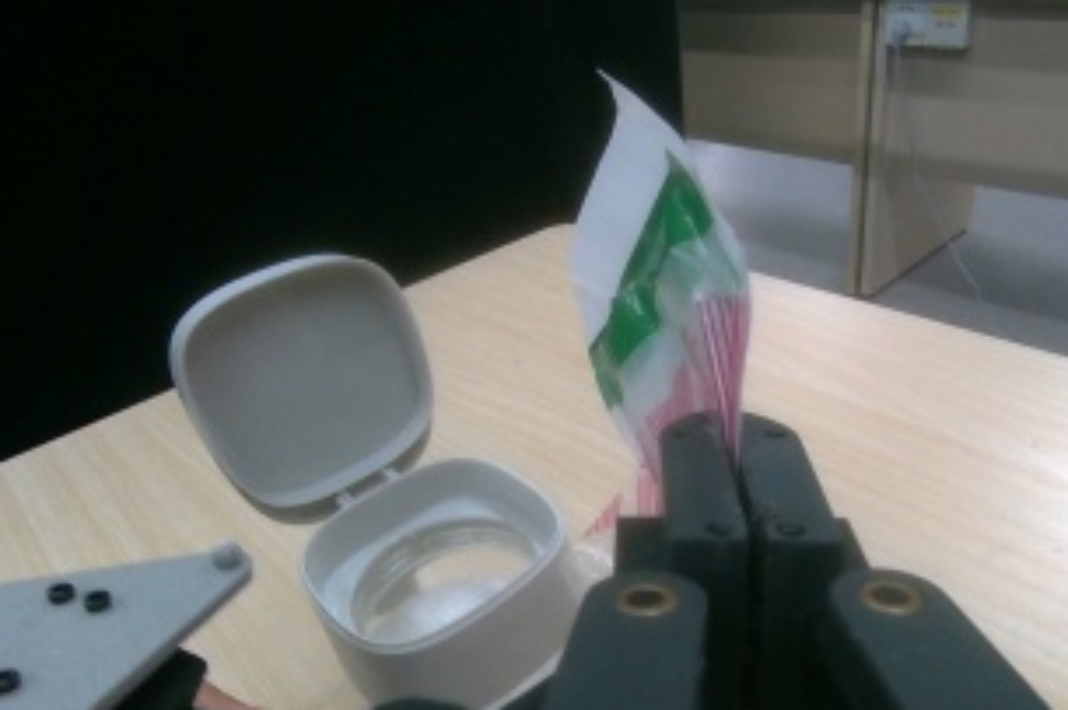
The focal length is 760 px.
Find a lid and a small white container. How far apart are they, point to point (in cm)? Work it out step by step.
Lid: at (299, 348), depth ≈ 23.7 cm
Small white container: at (435, 575), depth ≈ 26.8 cm
Offset in the image plane ≈ 8.5 cm
Depth offset = 26.8 - 23.7 = 3.1 cm
Distance = sqrt(offset in the image plane^2 + depth offset^2) = sqrt(8.5^2 + 3.1^2) = 9.0 cm
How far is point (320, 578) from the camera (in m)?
0.233
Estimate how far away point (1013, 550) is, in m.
0.346
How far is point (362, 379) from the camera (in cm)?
25.8
